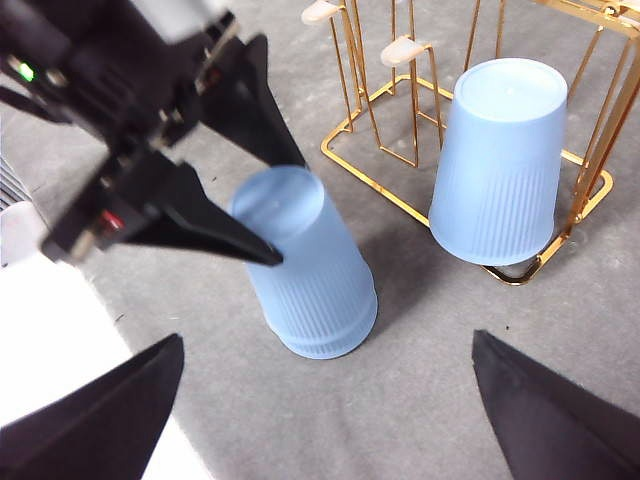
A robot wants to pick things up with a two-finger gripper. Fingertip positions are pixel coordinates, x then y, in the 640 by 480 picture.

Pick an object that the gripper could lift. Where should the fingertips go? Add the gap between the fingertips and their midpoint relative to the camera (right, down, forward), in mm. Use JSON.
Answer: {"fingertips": [[424, 145], [584, 160]], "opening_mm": 85, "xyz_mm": [97, -48, 255]}

